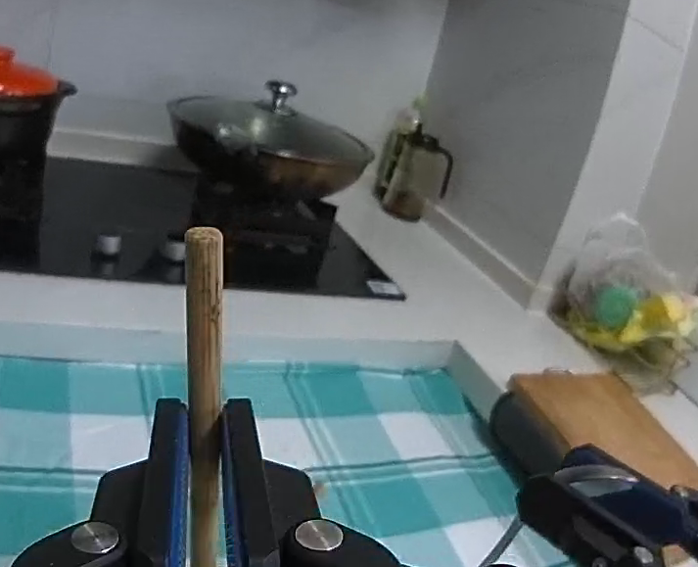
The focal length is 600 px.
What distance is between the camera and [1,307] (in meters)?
0.541

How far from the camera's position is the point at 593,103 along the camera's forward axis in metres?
0.867

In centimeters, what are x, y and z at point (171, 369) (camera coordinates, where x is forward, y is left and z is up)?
(63.0, 18.9, -9.5)

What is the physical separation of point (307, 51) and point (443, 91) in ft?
0.968

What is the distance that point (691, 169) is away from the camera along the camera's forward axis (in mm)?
895

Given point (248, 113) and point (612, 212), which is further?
point (612, 212)

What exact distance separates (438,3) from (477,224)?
1.567 ft

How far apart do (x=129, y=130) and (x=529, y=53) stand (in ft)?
2.453

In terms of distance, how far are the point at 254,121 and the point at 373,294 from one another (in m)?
0.290

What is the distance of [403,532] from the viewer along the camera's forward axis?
1.761 ft

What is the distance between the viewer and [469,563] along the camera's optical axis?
52.5 cm

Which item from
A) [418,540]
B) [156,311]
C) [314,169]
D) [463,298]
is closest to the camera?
[418,540]

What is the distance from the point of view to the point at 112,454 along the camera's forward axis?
49.8cm

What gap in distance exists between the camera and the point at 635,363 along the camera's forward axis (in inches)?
35.25

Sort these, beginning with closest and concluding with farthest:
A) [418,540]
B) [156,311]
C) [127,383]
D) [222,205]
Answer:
[418,540]
[127,383]
[156,311]
[222,205]

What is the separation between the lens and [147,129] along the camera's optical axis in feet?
3.479

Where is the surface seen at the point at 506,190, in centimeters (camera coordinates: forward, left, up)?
(104.5, -28.5, 16.0)

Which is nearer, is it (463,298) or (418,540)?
(418,540)

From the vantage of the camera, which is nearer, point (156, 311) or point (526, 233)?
point (156, 311)

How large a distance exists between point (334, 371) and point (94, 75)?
2.251 ft

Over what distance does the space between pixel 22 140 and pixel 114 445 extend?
0.436 meters

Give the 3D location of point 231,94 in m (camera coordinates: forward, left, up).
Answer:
(1.097, 0.214, 0.360)

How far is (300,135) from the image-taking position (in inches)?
32.63
